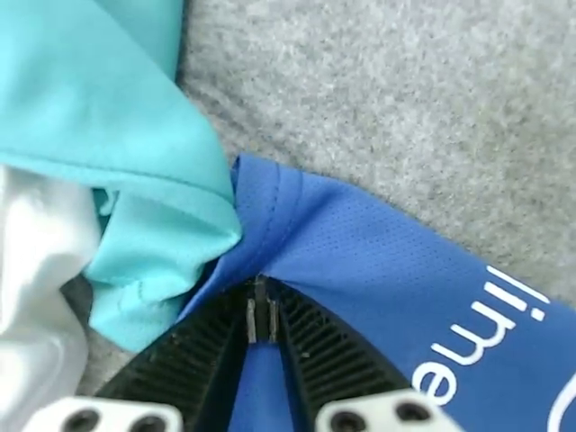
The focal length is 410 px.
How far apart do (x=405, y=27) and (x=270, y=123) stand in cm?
4.6

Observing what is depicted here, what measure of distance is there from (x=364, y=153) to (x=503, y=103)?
0.042 metres

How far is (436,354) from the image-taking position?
117 millimetres

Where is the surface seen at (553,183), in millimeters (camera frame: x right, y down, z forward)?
(80, -8, 119)

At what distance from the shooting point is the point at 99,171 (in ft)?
0.257

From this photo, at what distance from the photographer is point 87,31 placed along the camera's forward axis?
7.8 centimetres

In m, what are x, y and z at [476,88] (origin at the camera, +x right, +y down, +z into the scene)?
(0.056, -0.035, 0.117)

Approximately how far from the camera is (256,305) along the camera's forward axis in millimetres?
116

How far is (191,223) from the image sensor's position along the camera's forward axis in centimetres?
9.5

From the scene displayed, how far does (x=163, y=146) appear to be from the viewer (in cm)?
8.4

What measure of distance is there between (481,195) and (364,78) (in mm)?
48

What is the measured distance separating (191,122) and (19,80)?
3.2 cm

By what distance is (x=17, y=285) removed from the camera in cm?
9.0

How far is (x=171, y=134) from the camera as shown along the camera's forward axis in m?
0.086

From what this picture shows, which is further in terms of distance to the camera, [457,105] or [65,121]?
[457,105]

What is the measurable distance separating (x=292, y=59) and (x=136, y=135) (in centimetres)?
5.5

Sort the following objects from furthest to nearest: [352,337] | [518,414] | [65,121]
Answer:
[518,414]
[352,337]
[65,121]

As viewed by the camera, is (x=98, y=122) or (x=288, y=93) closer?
(x=98, y=122)

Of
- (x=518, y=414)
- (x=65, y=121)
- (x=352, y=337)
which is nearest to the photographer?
(x=65, y=121)

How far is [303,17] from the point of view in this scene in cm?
11.6

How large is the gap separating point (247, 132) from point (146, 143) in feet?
0.137

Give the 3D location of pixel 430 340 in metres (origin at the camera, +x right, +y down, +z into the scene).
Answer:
(0.043, 0.037, 0.117)

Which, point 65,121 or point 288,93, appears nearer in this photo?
point 65,121
